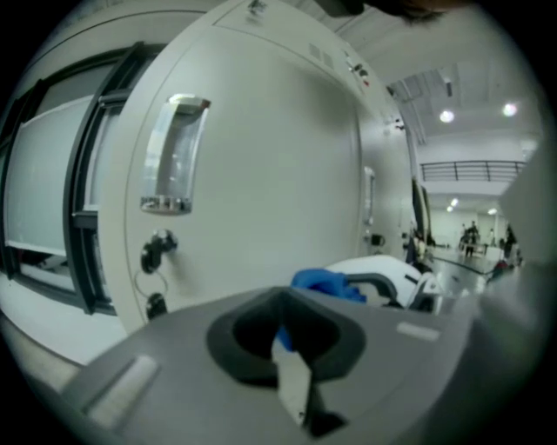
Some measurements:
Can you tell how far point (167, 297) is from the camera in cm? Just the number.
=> 8.7
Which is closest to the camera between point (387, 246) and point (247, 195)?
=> point (247, 195)
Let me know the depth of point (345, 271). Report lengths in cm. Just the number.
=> 12.9
